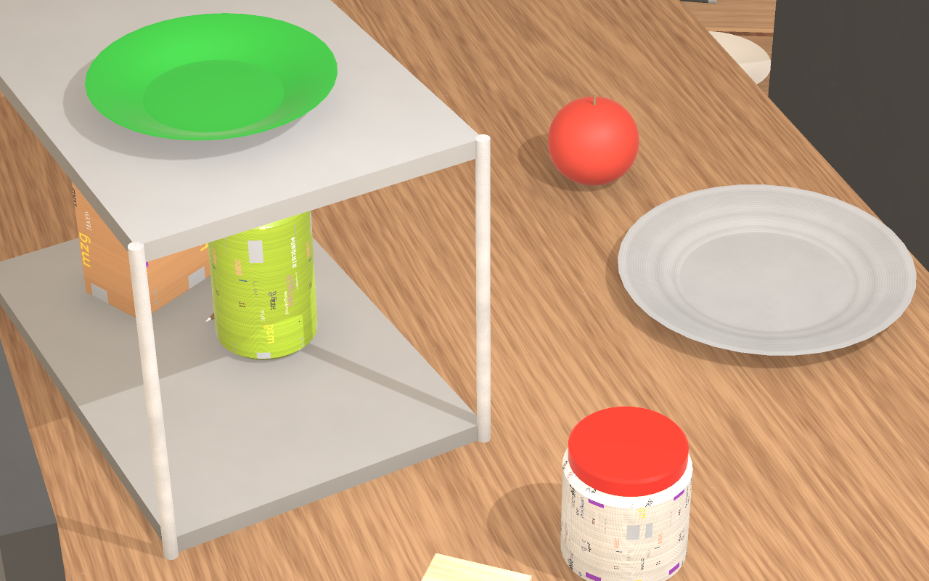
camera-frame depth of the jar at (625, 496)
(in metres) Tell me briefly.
Approximately 1.46 meters.
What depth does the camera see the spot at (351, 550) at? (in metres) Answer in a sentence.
I'd estimate 1.55 meters.
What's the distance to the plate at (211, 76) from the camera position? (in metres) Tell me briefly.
Roughly 1.56 meters.
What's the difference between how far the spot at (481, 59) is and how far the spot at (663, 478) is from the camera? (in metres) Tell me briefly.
0.65 meters behind.
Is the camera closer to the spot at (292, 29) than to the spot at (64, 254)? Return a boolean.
true
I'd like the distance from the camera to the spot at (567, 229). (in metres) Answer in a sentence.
It's roughly 1.87 meters from the lens.
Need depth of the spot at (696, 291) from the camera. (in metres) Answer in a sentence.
It's roughly 1.79 meters from the lens.
